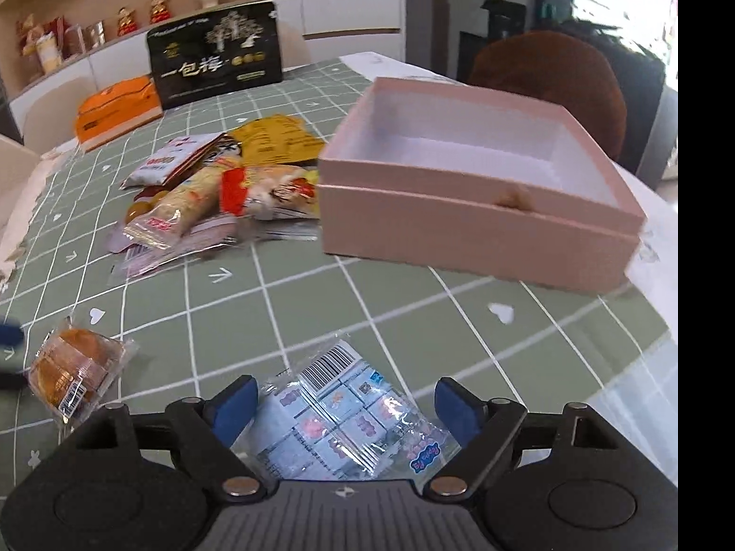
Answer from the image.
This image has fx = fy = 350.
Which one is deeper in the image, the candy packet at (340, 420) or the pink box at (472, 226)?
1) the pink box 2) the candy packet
1) the pink box
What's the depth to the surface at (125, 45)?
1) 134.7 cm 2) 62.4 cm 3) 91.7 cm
3) 91.7 cm
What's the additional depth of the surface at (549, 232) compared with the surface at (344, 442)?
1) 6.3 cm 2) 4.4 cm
1) 6.3 cm
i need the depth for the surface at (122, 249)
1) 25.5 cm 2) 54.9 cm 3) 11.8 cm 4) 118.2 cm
1) 25.5 cm
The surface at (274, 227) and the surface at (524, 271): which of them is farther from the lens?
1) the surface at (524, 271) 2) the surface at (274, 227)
2) the surface at (274, 227)
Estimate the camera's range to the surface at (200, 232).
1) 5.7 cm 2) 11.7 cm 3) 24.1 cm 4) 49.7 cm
3) 24.1 cm
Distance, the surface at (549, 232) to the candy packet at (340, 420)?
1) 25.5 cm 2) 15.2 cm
2) 15.2 cm
